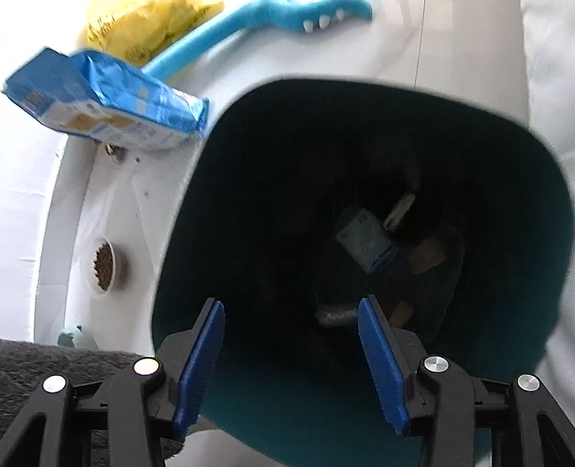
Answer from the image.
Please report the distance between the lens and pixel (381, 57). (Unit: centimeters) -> 44.6 cm
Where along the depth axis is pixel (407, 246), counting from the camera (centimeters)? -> 38.4 cm
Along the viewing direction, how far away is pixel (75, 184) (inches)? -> 26.8 in
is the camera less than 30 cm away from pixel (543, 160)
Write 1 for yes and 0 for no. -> 1
